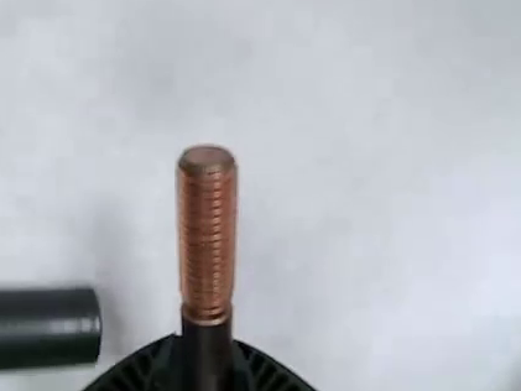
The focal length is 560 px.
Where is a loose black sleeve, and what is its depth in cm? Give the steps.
Pixel: (5, 329)
Endpoints: (3, 290), (5, 371)
Apparent size = √((5 − 3)² + (371 − 290)²) = 81 px
Actual size ≈ 1.7 cm
Distance = focal length × actual size ÷ apparent size = 560 × 1.7 ÷ 81 = 11.8 cm
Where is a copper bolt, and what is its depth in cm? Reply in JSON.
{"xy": [207, 233], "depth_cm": 9.8}
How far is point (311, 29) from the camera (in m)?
0.123
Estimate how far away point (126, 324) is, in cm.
14.0
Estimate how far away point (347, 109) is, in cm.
13.5
